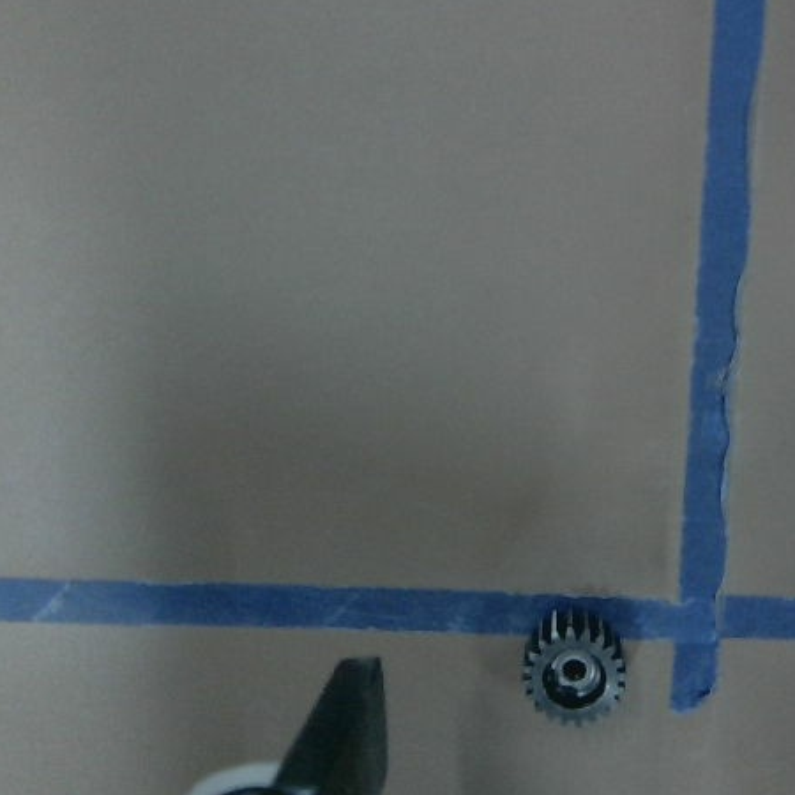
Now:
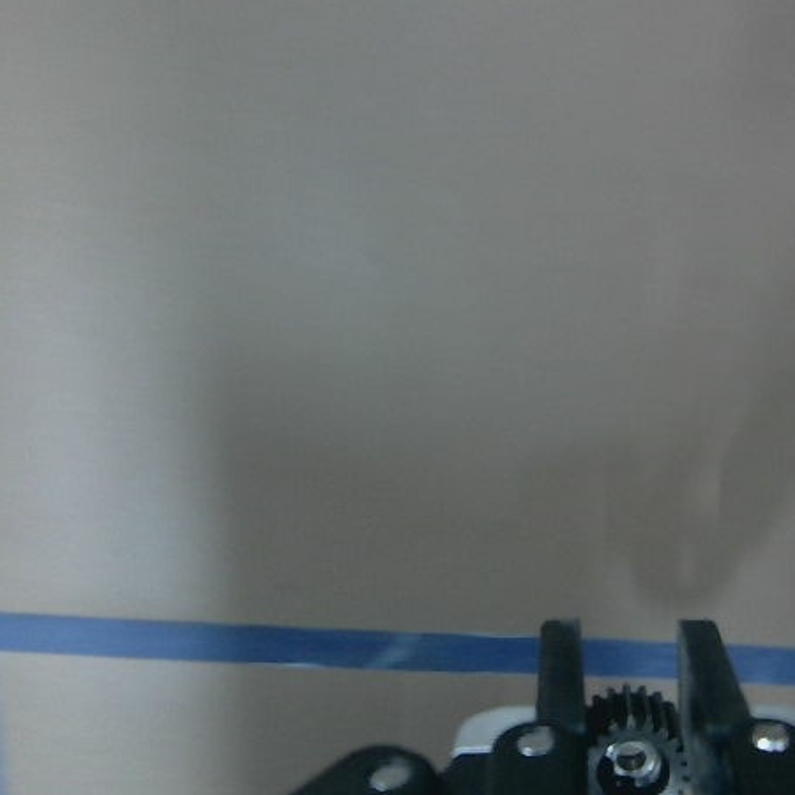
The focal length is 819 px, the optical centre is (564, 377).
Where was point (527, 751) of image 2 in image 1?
on the gripper
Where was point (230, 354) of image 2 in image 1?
out of view
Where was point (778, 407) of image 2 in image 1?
[452, 315]
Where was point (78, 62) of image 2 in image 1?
out of view
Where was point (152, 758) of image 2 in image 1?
out of view
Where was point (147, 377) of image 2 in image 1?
out of view
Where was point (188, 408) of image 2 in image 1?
out of view
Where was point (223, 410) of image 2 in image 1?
out of view
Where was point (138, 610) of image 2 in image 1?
out of view
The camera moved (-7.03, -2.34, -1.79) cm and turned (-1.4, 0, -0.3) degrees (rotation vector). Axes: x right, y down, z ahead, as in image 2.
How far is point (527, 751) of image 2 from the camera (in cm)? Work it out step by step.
Match in image 1: it moves with the camera, so can't triangulate
Depth ≈ 11.1 cm
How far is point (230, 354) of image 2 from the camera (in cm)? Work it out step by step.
Match in image 1: out of view, so can't triangulate
Depth ≈ 18.0 cm
